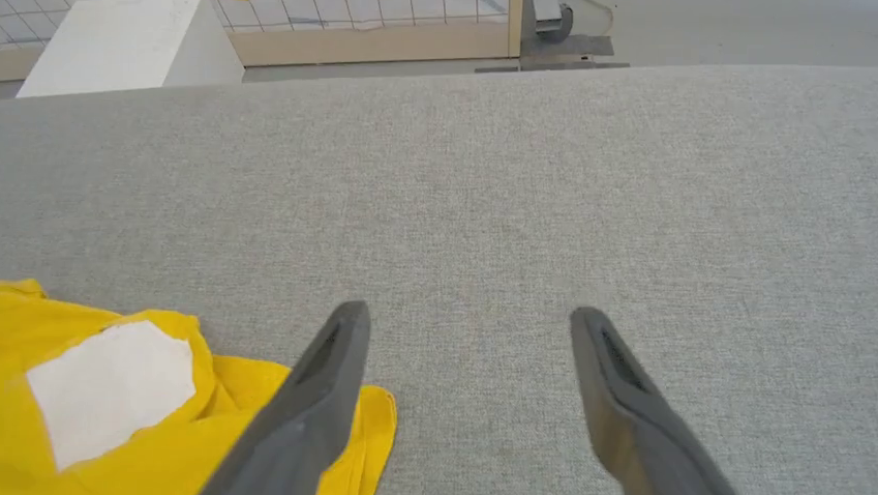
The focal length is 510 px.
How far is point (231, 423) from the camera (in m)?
0.193
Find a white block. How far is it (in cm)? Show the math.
Pixel: (145, 40)
Edges: (46, 48), (227, 36)
Apparent size = sqrt((227 - 46)^2 + (48 - 36)^2) = 181 px
Actual size ≈ 25.7 cm
Distance from the camera = focal length * actual size / apparent size = 510 * 25.7 / 181 = 72.4 cm
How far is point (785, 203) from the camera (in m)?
0.255
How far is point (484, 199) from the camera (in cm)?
26.4
